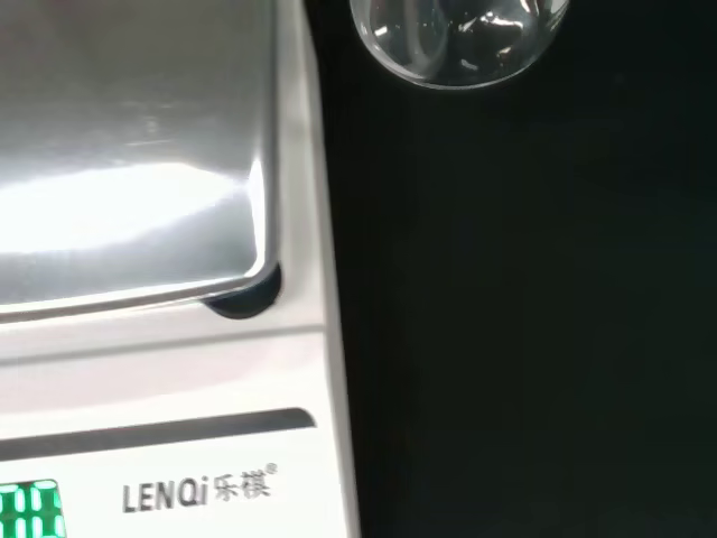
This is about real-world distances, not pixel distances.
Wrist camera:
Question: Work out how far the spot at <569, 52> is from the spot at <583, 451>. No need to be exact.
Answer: ~18 cm

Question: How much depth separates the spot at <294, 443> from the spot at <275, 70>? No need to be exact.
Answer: ~4 cm

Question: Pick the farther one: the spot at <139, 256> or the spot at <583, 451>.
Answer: the spot at <583, 451>

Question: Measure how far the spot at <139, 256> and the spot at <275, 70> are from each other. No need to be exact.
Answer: ~8 cm

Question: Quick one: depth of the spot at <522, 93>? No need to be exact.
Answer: ~31 cm

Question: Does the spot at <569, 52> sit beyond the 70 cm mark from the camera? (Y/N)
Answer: N

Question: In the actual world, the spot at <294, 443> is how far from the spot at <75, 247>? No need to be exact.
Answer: ~9 cm

